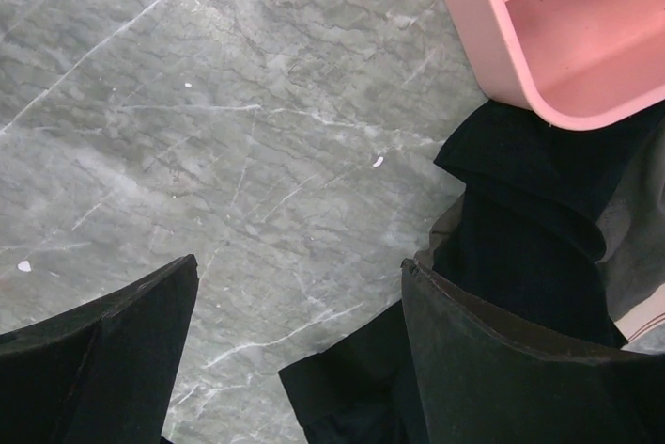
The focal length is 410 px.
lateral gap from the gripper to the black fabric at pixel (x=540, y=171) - 0.125 m right
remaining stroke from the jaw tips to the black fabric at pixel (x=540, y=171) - 0.073 m
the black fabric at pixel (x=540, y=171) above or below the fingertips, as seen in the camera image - above
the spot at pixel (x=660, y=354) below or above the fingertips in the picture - below
